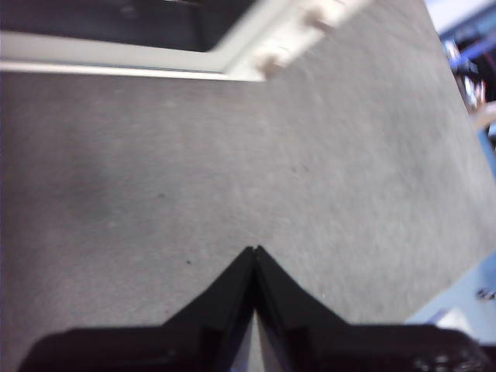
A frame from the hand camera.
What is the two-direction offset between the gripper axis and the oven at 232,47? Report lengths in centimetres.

left: 2.2, up: 7.8

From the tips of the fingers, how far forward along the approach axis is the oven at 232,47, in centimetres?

27.3

